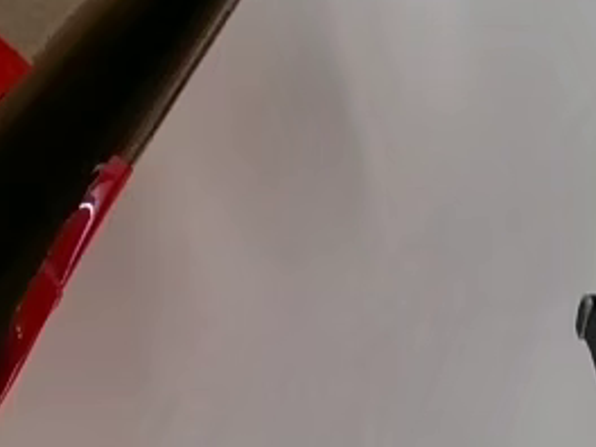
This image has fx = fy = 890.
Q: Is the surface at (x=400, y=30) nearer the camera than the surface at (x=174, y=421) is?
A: no
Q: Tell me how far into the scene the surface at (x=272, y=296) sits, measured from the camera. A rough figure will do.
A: 14 centimeters
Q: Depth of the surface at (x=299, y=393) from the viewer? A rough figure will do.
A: 14 centimeters
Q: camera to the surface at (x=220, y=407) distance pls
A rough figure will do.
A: 14 centimeters
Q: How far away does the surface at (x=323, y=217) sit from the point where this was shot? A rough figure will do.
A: 15 centimeters
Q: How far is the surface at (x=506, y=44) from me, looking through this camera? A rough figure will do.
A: 16 centimeters
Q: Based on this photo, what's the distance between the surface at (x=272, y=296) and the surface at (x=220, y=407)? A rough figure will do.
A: 2 centimeters
